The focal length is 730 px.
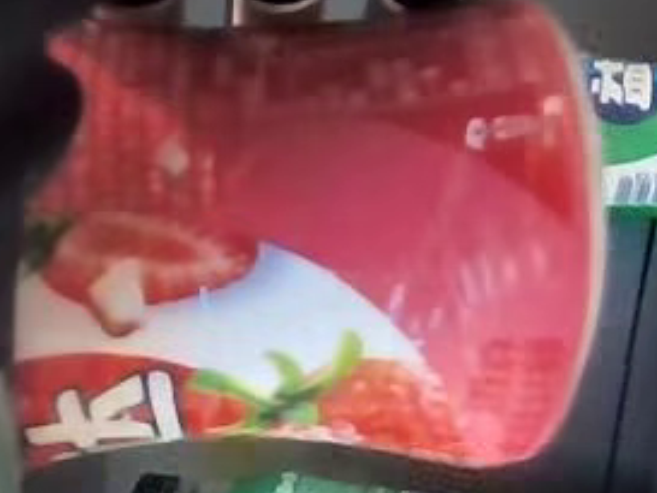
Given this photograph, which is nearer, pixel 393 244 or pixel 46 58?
pixel 46 58

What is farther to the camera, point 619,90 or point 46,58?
point 619,90

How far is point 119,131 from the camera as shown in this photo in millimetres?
86

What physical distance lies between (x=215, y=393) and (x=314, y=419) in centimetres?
1.3

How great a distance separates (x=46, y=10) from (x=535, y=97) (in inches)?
2.39

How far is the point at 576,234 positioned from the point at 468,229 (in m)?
0.012

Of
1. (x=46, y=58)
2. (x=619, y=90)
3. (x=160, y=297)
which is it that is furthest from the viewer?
(x=619, y=90)

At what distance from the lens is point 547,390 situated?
0.095 meters

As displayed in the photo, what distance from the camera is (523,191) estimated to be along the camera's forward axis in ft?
0.299

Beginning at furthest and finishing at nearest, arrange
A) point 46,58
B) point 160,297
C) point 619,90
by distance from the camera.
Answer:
1. point 619,90
2. point 160,297
3. point 46,58

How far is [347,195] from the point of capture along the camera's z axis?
9.0 centimetres

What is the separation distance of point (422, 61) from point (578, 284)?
0.105 feet

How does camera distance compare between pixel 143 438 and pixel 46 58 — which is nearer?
pixel 46 58

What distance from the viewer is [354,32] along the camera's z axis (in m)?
0.097

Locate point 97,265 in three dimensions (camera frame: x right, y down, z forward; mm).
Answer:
(-27, 2, 84)

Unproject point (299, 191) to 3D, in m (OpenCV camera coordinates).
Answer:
(-0.004, -0.007, 0.089)

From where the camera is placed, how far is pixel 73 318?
8.3 cm

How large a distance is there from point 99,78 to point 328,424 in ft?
0.171

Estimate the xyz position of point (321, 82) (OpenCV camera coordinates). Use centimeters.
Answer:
(-0.1, -2.0, 9.2)

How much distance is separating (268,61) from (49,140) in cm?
4.2

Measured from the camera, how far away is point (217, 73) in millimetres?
91

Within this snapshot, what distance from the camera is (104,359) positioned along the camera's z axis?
8.5cm

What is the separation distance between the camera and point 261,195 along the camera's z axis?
0.088 metres
